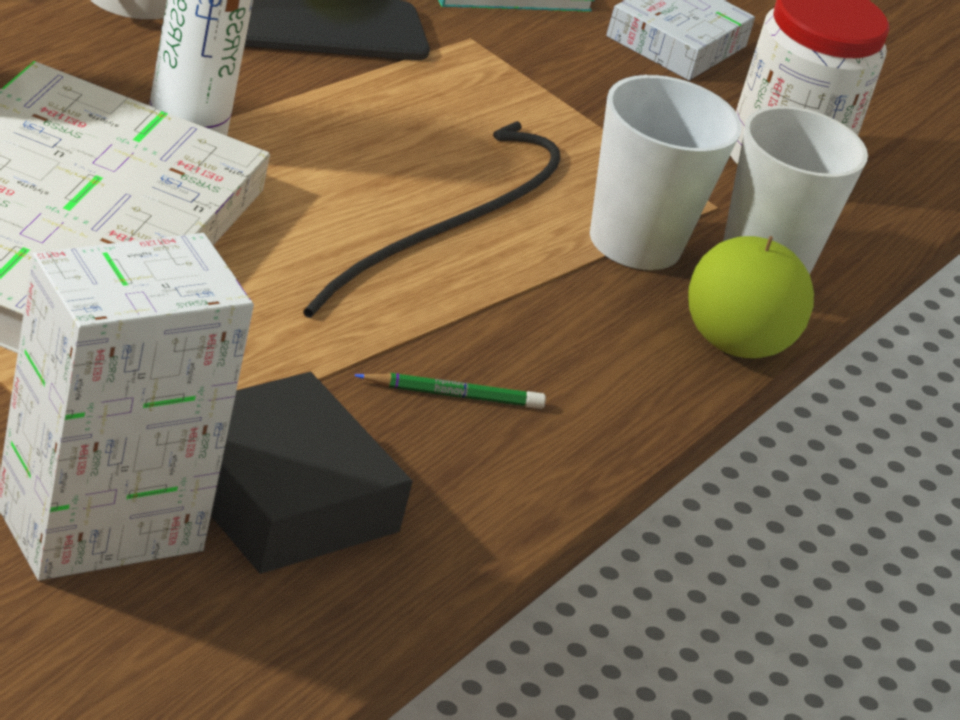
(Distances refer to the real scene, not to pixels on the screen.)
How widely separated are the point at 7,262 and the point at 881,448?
138.3 cm

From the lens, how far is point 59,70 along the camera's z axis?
5.997 feet

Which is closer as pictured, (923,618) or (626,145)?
(626,145)

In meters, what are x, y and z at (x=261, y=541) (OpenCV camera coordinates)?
(-0.116, 0.097, 1.457)

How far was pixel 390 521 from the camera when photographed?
1508 millimetres

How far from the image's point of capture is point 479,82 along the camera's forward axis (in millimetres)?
1932

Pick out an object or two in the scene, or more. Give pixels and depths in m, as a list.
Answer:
- book (105, 176): 1.684 m

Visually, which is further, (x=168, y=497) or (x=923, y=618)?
(x=923, y=618)

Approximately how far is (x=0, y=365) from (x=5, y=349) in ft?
0.052

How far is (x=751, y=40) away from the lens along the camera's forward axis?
2075 mm

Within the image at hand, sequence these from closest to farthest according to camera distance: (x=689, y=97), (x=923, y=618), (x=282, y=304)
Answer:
(x=282, y=304)
(x=689, y=97)
(x=923, y=618)

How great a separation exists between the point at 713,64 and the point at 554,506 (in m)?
0.565

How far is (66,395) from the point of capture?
135.5 cm

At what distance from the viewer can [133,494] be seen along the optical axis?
141.8 centimetres

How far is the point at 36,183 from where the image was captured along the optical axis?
166.1cm

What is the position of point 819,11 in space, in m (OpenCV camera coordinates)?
(0.230, -0.237, 1.858)

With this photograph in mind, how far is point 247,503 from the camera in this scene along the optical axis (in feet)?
4.790

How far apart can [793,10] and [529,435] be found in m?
0.409
